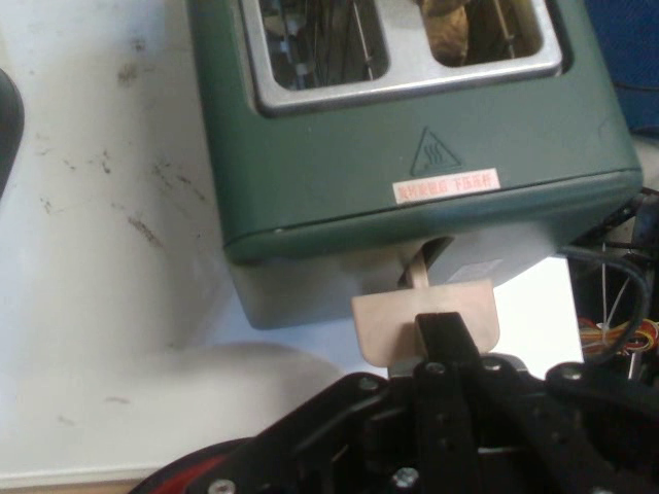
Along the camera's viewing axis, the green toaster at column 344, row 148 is 17.6 cm out.
